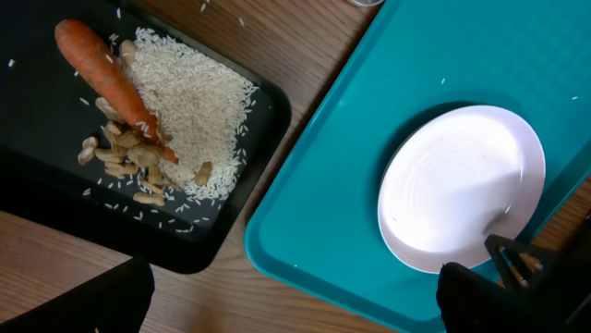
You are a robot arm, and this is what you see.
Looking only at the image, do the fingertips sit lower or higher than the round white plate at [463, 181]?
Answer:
Lower.
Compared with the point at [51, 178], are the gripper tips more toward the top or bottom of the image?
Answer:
Bottom.
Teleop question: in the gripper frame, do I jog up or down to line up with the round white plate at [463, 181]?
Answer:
Down.
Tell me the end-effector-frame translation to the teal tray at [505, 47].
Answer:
Right 20.1 centimeters, up 5.0 centimeters, forward 23.6 centimeters.
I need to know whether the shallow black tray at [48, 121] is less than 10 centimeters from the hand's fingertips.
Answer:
No.
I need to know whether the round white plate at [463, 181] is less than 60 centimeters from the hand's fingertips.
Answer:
Yes.
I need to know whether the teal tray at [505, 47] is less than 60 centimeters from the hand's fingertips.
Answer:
Yes.
